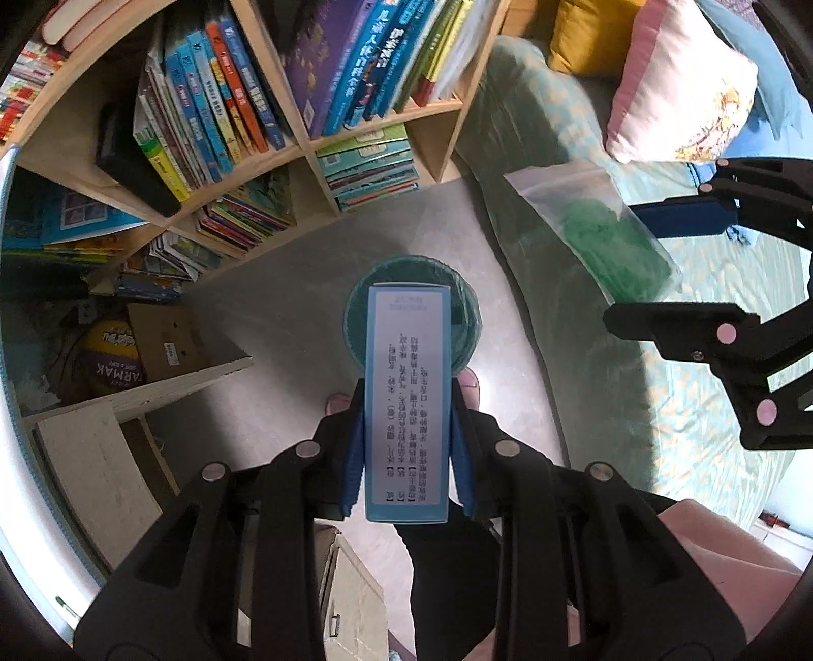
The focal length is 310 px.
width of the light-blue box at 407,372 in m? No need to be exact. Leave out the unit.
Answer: 0.03
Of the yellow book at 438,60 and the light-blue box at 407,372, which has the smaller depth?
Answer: light-blue box
